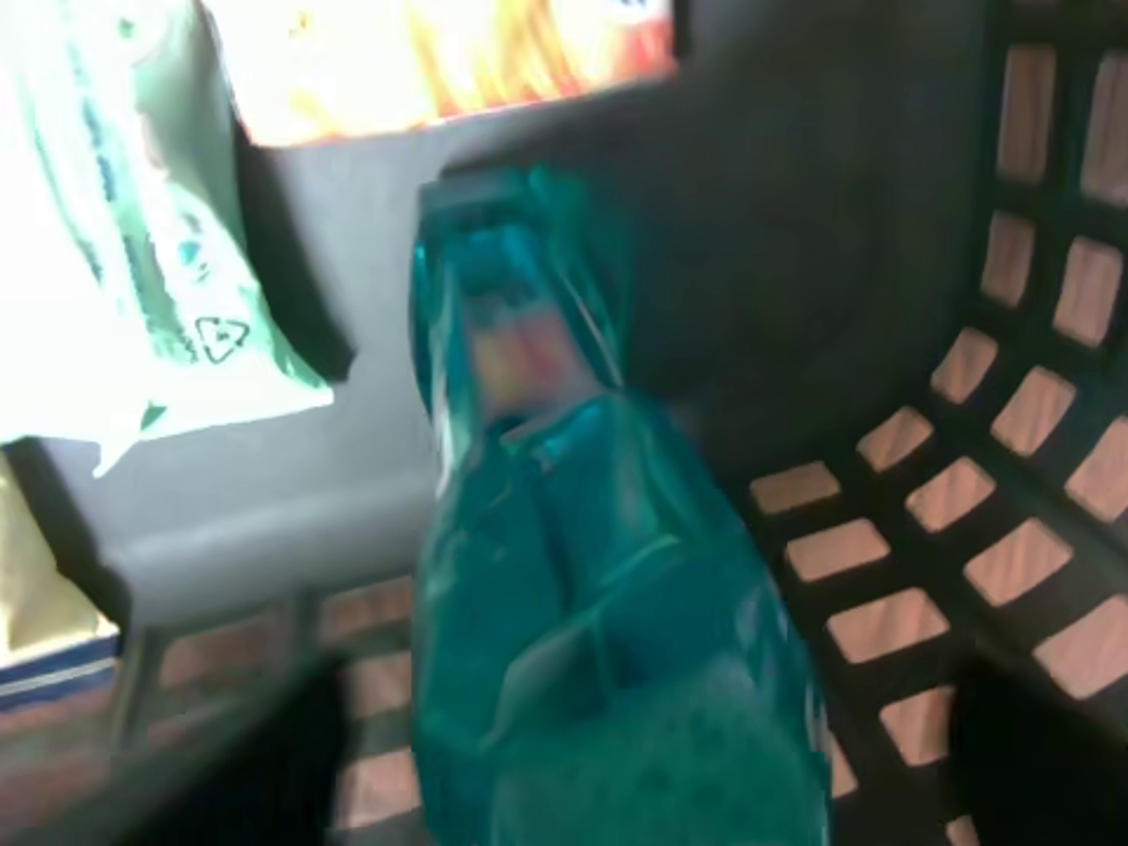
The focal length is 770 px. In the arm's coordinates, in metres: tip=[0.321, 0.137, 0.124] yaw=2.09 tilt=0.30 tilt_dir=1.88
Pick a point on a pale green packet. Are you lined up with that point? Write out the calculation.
Pale green packet: pixel (144, 156)
Where the gripper would land: (516, 361)
Error right in the picture ~ -0.060 m
Error up in the picture ~ 0.053 m
Picture right, in the arm's axes = (cos(yaw), sin(yaw)) = (cos(2.09), sin(2.09)) = (-0.496, 0.868)
Picture up, in the arm's axes = (-sin(yaw), cos(yaw)) = (-0.868, -0.496)
Move = error right * picture right + error up * picture up = -0.060 * (-0.496, 0.868) + 0.053 * (-0.868, -0.496) = (-0.016, -0.078) m
New position = tip + move = (0.321, 0.137) + (-0.016, -0.078) = (0.305, 0.059) m
Distance to move = sqrt((-0.016)**2 + (-0.078)**2) = 0.080 m
Lined up (within 0.02 m)? 0.080 >= 0.02, so no
